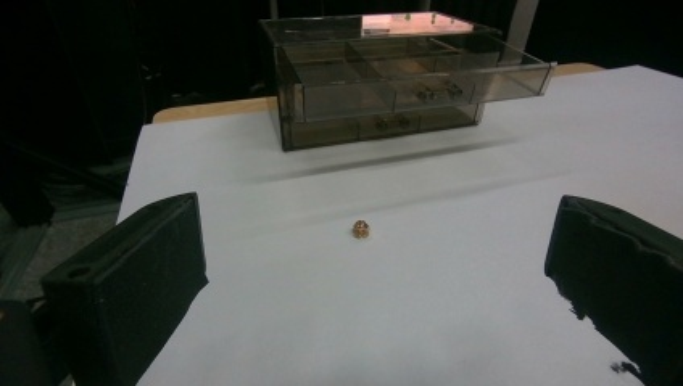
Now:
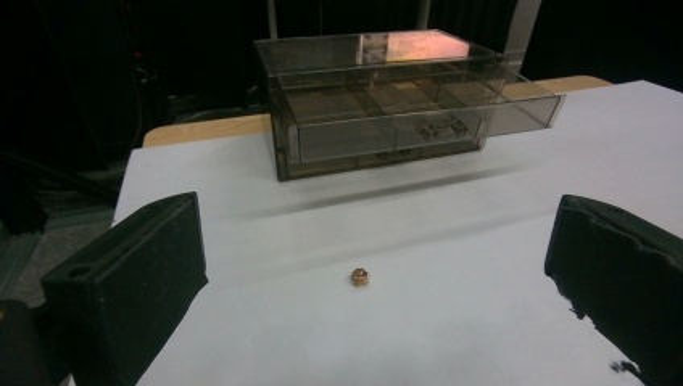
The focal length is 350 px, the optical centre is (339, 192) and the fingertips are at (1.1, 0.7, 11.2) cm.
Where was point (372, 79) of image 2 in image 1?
[373, 56]
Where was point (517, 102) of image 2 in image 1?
[511, 68]
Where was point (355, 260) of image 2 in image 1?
[356, 216]
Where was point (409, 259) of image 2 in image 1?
[409, 216]
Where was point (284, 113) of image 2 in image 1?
[288, 79]
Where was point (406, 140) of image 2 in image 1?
[404, 102]
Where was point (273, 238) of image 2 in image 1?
[277, 199]
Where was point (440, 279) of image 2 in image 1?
[438, 232]
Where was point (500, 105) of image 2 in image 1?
[493, 69]
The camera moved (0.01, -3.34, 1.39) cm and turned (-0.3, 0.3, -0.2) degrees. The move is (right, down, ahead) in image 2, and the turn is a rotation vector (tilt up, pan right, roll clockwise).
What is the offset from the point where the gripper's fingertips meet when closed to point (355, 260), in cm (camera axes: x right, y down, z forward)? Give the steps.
In image 1: (356, 216)
Lens distortion: small
With the camera's turn undone = (356, 216) rotated by (0.3, -0.3, 0.2) degrees = (354, 214)
Parallax in y = 214 − 260 = -46 px
Pixels from centre = 214 − 192 = 22 px
Depth = (focal length × move down − pixels from centre × move ahead) / parallax = (350 × (-3.34) − 22 × 1.39) / (-46) = (-1169 − 30.58) / (-46) = -1199.58 / (-46) = 26.1 cm
Right of the camera = (x − centre x) × depth / focal length = (355 − 339) × 26.1 / 350 = 1.2 cm
Down from the camera = (y − centre y) × depth / focal length = (260 − 192) × 26.1 / 350 = 5.1 cm
From the fingertips = (right, down, depth) − fingertips = (1.2, 5.1, 26.1) − (1.1, 0.7, 11.2) = (0.1, 4.4, 14.9) cm
If I closed now, would that point be between the fingertips? no
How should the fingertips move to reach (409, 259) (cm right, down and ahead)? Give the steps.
In image 1: (409, 216)
Lens distortion: small
With the camera's turn undone = (409, 216) rotated by (0.3, -0.3, 0.2) degrees = (407, 214)
Parallax in y = 214 − 259 = -45 px
Pixels from centre = 214 − 192 = 22 px
Depth = (focal length × move down − pixels from centre × move ahead) / parallax = (350 × (-3.34) − 22 × 1.39) / (-45) = (-1169 − 30.58) / (-45) = -1199.58 / (-45) = 26.7 cm
Right of the camera = (x − centre x) × depth / focal length = (409 − 339) × 26.7 / 350 = 5.3 cm
Down from the camera = (y − centre y) × depth / focal length = (259 − 192) × 26.7 / 350 = 5.1 cm
From the fingertips = (right, down, depth) − fingertips = (5.3, 5.1, 26.7) − (1.1, 0.7, 11.2) = (4.2, 4.4, 15.5) cm
If I closed now, would that point be between the fingertips? no
